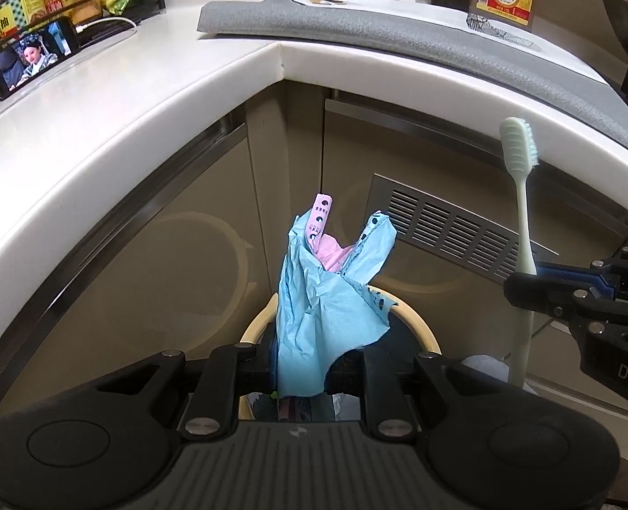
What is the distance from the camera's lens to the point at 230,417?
63 millimetres

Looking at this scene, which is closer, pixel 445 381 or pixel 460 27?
pixel 445 381

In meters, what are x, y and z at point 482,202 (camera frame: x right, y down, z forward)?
(0.169, -0.052, 0.297)

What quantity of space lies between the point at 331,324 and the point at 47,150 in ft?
0.679

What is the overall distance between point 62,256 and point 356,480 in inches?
7.85

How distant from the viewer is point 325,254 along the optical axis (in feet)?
0.483

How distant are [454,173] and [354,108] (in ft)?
0.382

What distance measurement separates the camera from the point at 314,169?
38.7 cm

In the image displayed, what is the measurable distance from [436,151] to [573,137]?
135mm

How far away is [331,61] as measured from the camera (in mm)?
254

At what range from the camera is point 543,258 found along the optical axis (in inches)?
11.58

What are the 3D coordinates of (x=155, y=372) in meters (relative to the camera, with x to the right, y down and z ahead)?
(-0.046, 0.034, 0.084)

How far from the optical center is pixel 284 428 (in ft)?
0.199

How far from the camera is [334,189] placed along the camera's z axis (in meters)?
0.393

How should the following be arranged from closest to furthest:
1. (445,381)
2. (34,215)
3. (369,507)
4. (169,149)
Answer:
(369,507) → (445,381) → (34,215) → (169,149)

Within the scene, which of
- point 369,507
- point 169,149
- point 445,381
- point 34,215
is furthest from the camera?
point 169,149

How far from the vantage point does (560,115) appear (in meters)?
0.197

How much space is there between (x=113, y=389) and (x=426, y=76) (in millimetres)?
275

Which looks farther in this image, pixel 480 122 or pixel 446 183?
pixel 446 183

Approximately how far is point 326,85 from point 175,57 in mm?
142

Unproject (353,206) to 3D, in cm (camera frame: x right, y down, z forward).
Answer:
(4.8, -5.8, 39.7)

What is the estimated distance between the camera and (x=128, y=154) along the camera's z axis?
0.582 ft
